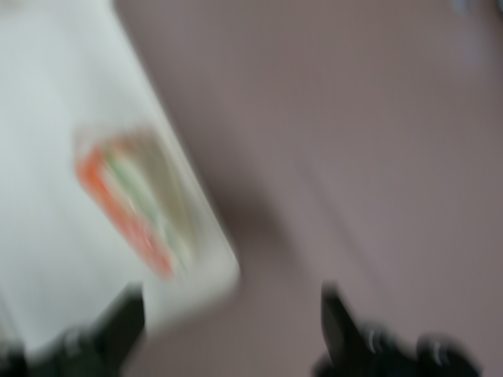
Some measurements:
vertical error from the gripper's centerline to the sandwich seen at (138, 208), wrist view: 27 mm up
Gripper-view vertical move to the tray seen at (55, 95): up
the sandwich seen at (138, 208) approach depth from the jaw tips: 87 mm
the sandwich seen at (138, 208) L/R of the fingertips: left
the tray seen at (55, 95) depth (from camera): 322 mm
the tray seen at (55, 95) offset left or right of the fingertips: 206 mm to the left
